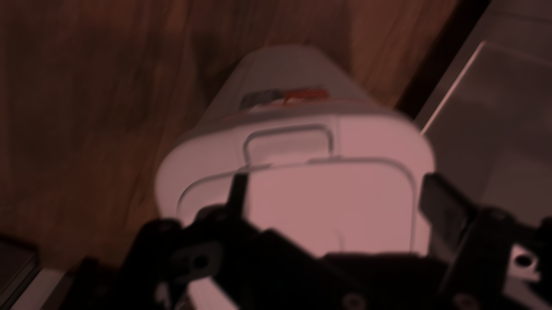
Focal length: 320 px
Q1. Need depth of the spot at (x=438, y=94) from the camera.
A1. 73.6 centimeters

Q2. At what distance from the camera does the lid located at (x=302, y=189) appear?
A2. 33.9 centimeters

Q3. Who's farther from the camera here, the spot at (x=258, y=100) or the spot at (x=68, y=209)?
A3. the spot at (x=68, y=209)

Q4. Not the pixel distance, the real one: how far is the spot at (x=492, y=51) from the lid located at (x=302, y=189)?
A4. 54.3 centimeters

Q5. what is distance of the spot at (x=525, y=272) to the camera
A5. 11.5 centimeters

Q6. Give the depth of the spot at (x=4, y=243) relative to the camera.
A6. 112.2 centimeters

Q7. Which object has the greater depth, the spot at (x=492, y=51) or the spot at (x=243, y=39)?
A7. the spot at (x=243, y=39)

